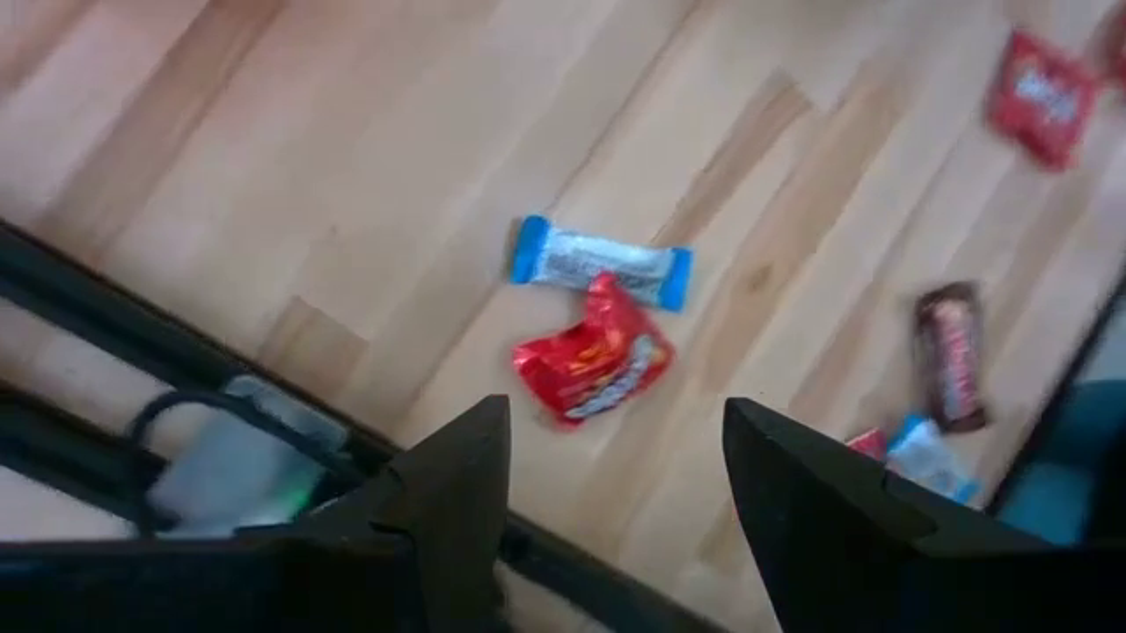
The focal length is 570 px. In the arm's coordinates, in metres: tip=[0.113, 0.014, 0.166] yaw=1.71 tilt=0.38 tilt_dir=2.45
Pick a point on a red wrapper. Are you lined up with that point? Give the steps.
Red wrapper: at (584, 368)
Going straight down, the gripper lands at: (486, 328)
Error right in the image ≈ 0.043 m
Error up in the image ≈ -0.018 m
Image right, in the arm's axes = (cos(yaw), sin(yaw)) = (cos(1.71), sin(1.71)) = (-0.139, 0.990)
Image up, in the arm's axes = (-sin(yaw), cos(yaw)) = (-0.990, -0.139)
Move = error right × image right + error up × image up = 0.043 × (-0.139, 0.990) + (-0.018) × (-0.990, -0.139) = (0.012, 0.045) m
Goal = tip + move = (0.113, 0.014) + (0.012, 0.045) = (0.125, 0.059) m
Length of the move = √(0.012² + 0.045²) = 0.047 m
Lined up (within 0.02 m)? 0.047 ≥ 0.02, so no
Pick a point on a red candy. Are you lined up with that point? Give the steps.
Red candy: at (1042, 108)
Going straight down, the gripper lands at: (486, 328)
Error right in the image ≈ 0.361 m
Error up in the image ≈ 0.133 m
Image right, in the arm's axes = (cos(yaw), sin(yaw)) = (cos(1.71), sin(1.71)) = (-0.139, 0.990)
Image up, in the arm's axes = (-sin(yaw), cos(yaw)) = (-0.990, -0.139)
Move = error right × image right + error up × image up = 0.361 × (-0.139, 0.990) + 0.133 × (-0.990, -0.139) = (-0.182, 0.339) m
Goal = tip + move = (0.113, 0.014) + (-0.182, 0.339) = (-0.069, 0.353) m
Length of the move = √((-0.182)² + 0.339²) = 0.385 m
Lined up (within 0.02 m)? 0.385 ≥ 0.02, so no
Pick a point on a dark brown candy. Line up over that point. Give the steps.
Dark brown candy: at (947, 308)
Going straight down, the gripper lands at: (486, 328)
Error right in the image ≈ 0.281 m
Error up in the image ≈ 0.005 m
Image right, in the arm's axes = (cos(yaw), sin(yaw)) = (cos(1.71), sin(1.71)) = (-0.139, 0.990)
Image up, in the arm's axes = (-sin(yaw), cos(yaw)) = (-0.990, -0.139)
Move = error right × image right + error up × image up = 0.281 × (-0.139, 0.990) + 0.005 × (-0.990, -0.139) = (-0.044, 0.277) m
Goal = tip + move = (0.113, 0.014) + (-0.044, 0.277) = (0.069, 0.291) m
Length of the move = √((-0.044)² + 0.277²) = 0.280 m
Lined up before moving (within 0.02 m)? 0.280 ≥ 0.02, so no
